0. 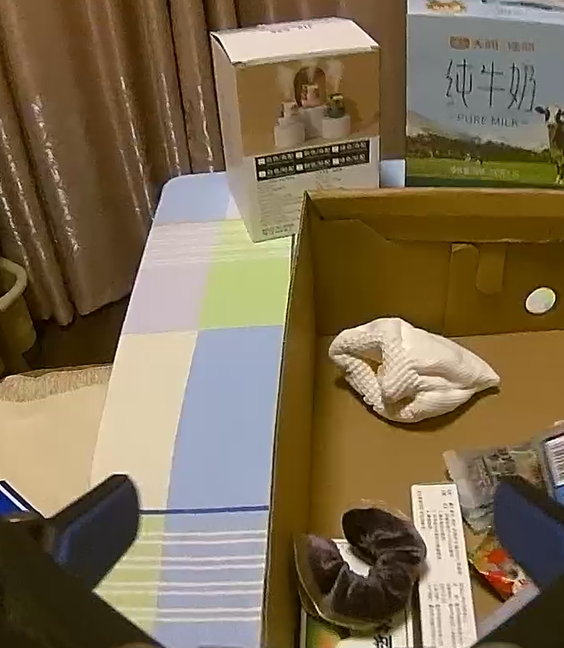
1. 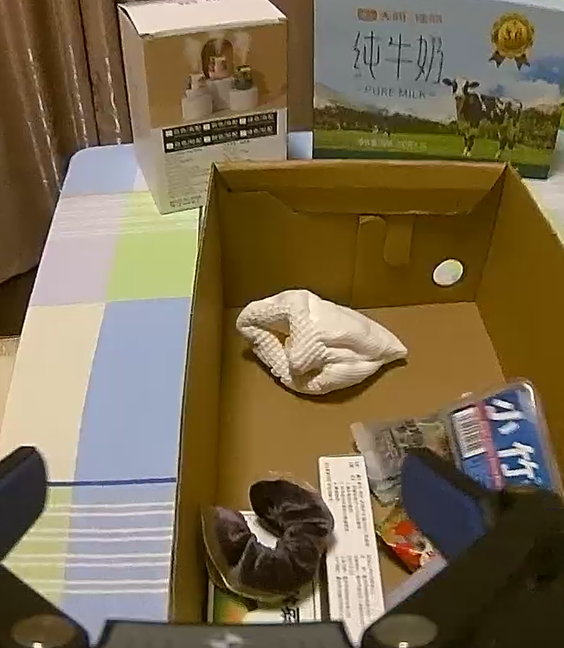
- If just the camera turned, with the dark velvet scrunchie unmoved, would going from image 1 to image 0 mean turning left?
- yes
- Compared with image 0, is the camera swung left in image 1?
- no
